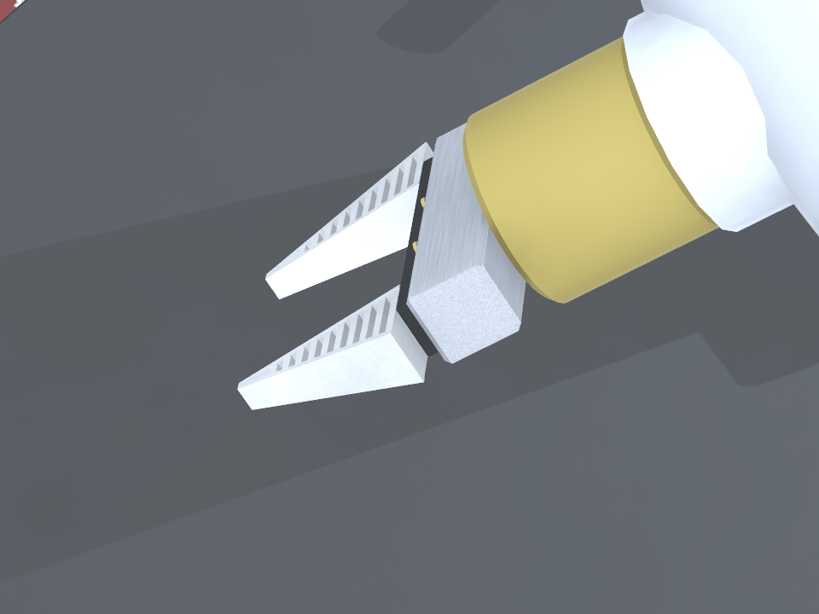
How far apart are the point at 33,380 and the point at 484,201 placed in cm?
44.9

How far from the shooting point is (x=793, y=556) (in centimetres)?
163.5

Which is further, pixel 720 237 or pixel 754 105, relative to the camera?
pixel 720 237

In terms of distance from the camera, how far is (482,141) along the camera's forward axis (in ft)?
4.193

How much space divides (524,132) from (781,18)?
0.337 ft

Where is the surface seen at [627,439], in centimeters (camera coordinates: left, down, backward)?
(-9.7, 5.9, -165.8)

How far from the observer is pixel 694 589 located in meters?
1.629

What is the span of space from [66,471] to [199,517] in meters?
0.063

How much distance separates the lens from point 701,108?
48.84 inches

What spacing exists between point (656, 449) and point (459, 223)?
0.395 metres

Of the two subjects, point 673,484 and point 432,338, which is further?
point 673,484

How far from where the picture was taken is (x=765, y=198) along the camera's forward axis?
125.9 centimetres

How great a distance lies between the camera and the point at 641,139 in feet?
4.105

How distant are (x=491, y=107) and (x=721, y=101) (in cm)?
9.3

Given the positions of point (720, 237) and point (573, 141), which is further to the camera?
point (720, 237)

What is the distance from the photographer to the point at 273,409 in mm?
1664

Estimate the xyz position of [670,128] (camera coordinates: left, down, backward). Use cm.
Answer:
(-8.8, -6.0, -124.4)

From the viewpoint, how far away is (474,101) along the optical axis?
1.729m

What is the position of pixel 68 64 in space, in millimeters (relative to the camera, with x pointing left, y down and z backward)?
(159, -113, -1737)

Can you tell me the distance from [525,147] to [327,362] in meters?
0.100

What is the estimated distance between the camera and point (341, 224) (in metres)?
1.366
